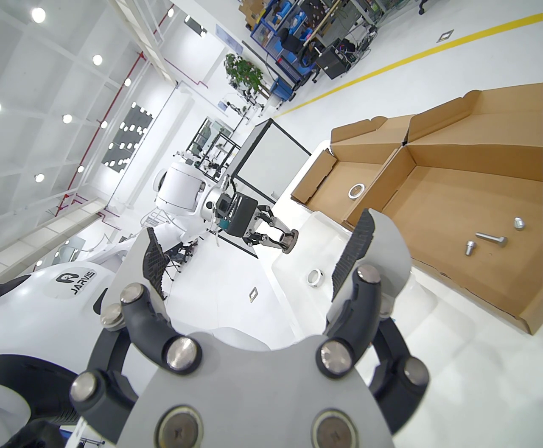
A curtain is raised over the photo from its bottom edge. Which of the bolt at pixel (470, 245) or the green plant at pixel (240, 69) gets covered first?
[A] the green plant
[B] the bolt
Answer:
[B] the bolt
After turning the image a quarter turn clockwise, would the green plant at pixel (240, 69) sit above or below the bolt at pixel (470, 245)?
[A] below
[B] above
Answer:
[B] above
Would a depth camera at this viewpoint give the bolt at pixel (470, 245) a lesser depth reading than the green plant at pixel (240, 69)?
[A] yes
[B] no
Answer:
[A] yes
Would pushing the green plant at pixel (240, 69) to the right, as seen from the camera, move it toward the bolt at pixel (470, 245)?
[A] yes
[B] no
Answer:
[A] yes
Which of the bolt at pixel (470, 245) or the green plant at pixel (240, 69) sits with a smaller gap to the image's lower border?
[A] the green plant
[B] the bolt
Answer:
[B] the bolt
